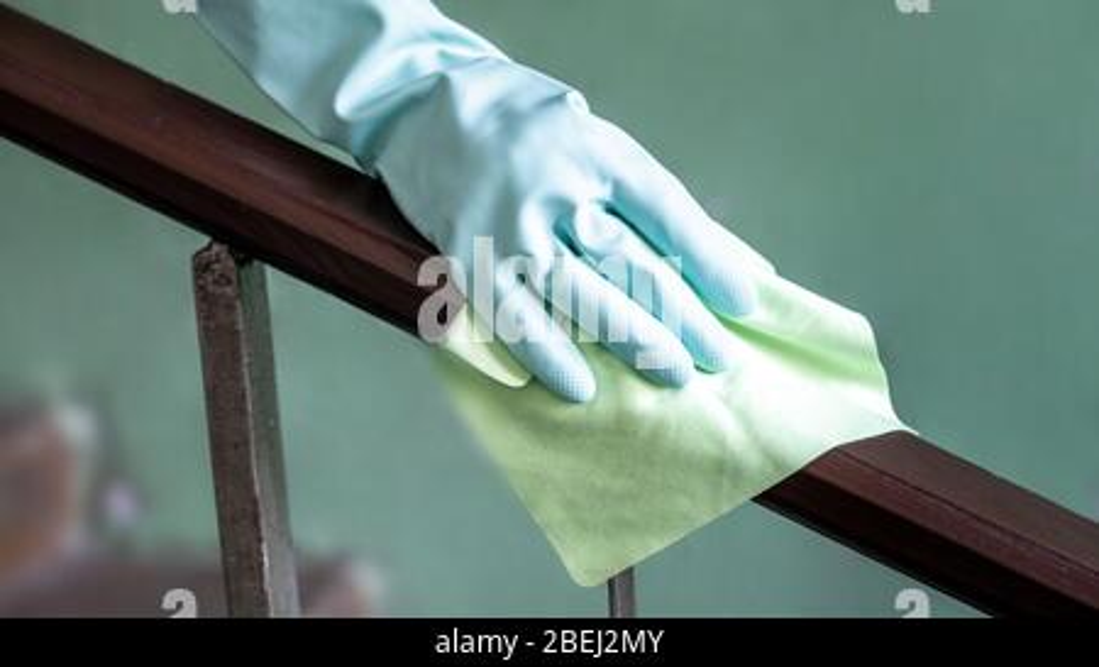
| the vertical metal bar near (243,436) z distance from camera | 1.2 meters |
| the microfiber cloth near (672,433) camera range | 1.2 meters |
